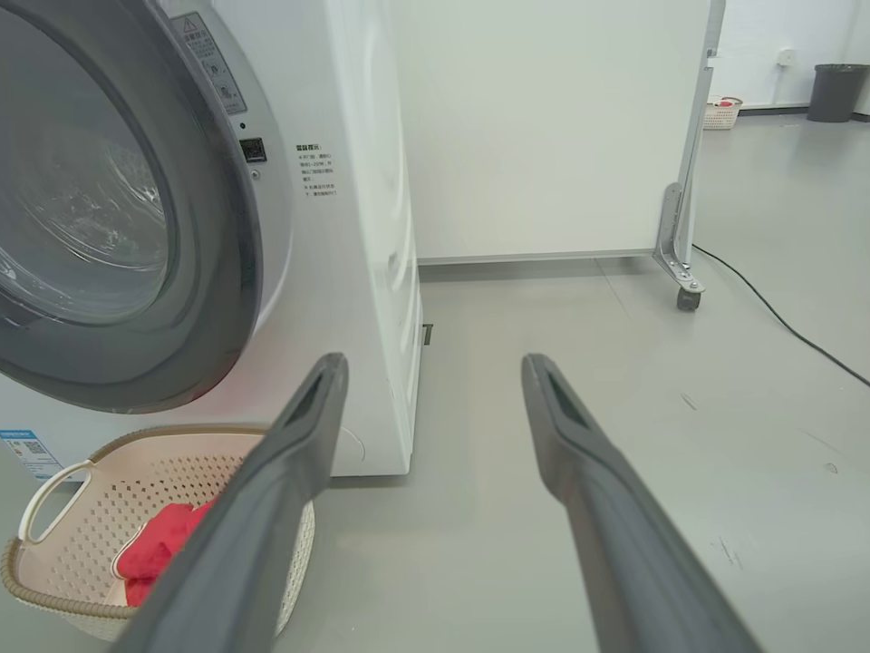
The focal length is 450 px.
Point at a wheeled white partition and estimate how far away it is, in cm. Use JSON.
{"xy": [544, 128], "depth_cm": 87.4}
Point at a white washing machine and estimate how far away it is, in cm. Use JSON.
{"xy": [372, 228], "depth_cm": 41.6}
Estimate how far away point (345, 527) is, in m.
0.552
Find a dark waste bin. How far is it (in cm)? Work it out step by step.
Position in the image: (834, 91)
Endpoints: (813, 88), (859, 96)
Size in the image = sqrt((859 - 813)^2 + (96 - 88)^2) = 47 px
Real size: about 23.7 cm
Distance = focal length * real size / size in the image = 450 * 23.7 / 47 = 226.9 cm
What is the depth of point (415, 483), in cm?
59.9
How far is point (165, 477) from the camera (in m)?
0.557
